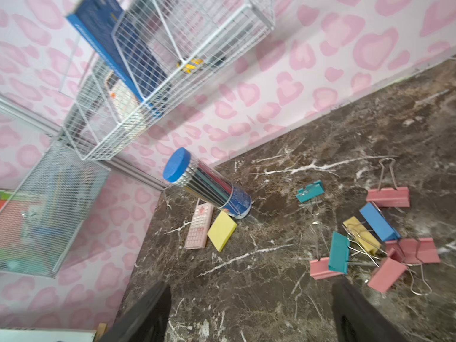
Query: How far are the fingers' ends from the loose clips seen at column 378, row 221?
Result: I'd put it at 25.9 cm.
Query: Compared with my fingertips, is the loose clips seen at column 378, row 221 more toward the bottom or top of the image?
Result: The loose clips seen at column 378, row 221 is closer to the top edge than the fingertips.
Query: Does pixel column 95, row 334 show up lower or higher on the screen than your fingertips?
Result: Pixel column 95, row 334 is lower in the shot.
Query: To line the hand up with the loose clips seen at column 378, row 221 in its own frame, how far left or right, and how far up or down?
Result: You'd move 18.1 cm right and 8.7 cm down.
